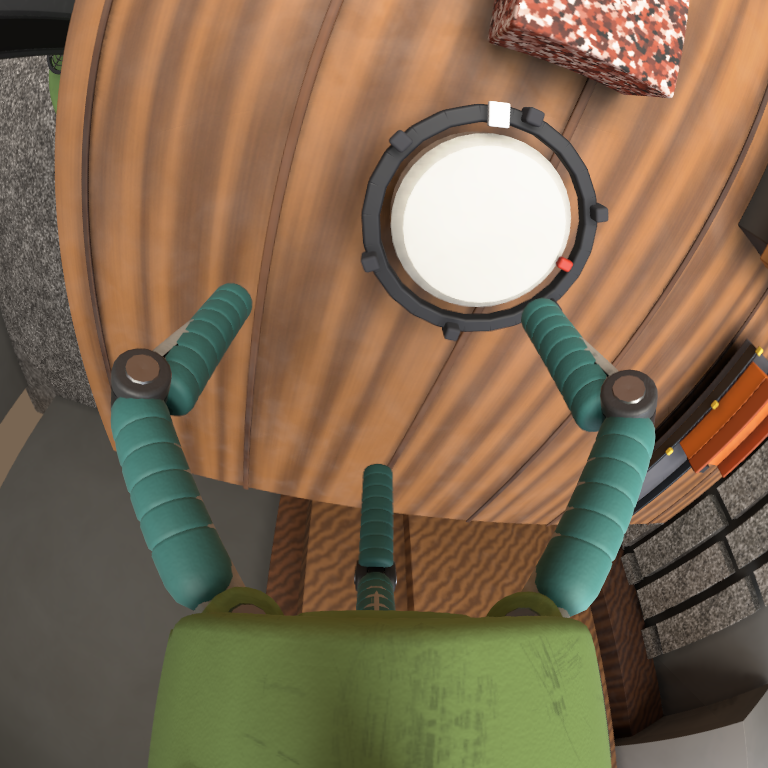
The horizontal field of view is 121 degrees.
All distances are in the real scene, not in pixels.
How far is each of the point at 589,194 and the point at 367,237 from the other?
145 mm

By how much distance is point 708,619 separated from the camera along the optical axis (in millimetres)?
719

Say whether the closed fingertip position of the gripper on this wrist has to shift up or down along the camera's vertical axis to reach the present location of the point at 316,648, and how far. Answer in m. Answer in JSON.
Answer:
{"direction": "down", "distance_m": 0.031}

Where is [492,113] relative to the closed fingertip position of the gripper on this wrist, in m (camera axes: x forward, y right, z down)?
(0.020, 0.058, -0.140)

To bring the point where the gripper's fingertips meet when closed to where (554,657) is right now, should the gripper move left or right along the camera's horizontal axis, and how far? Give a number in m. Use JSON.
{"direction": "right", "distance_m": 0.021}

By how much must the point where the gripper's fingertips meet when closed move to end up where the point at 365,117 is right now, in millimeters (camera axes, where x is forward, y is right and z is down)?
(66, -12, -174)

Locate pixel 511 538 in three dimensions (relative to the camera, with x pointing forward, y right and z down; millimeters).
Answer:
(1131, 444, 538)

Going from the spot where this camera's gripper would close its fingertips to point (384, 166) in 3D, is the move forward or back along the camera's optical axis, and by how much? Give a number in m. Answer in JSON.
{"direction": "forward", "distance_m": 0.047}

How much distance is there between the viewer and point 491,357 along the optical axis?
0.337m

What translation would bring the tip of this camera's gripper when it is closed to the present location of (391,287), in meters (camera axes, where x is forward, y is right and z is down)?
(0.100, 0.005, -0.059)

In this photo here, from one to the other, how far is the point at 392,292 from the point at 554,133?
0.477ft

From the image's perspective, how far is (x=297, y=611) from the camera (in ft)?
3.017

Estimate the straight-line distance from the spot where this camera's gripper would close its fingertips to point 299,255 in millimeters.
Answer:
179

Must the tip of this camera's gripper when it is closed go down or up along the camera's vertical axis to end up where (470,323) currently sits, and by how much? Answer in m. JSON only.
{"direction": "up", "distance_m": 0.039}

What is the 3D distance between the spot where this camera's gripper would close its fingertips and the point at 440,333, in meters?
0.199

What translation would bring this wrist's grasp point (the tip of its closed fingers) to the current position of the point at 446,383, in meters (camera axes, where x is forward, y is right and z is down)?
(0.229, 0.062, 0.003)

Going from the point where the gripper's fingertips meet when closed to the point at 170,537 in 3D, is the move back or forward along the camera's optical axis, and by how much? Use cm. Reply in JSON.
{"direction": "back", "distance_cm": 8.0}

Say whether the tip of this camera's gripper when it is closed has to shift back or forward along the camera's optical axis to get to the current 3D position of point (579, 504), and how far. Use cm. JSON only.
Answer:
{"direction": "back", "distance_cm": 7.1}

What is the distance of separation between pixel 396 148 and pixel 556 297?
149 millimetres

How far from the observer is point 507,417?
396 millimetres
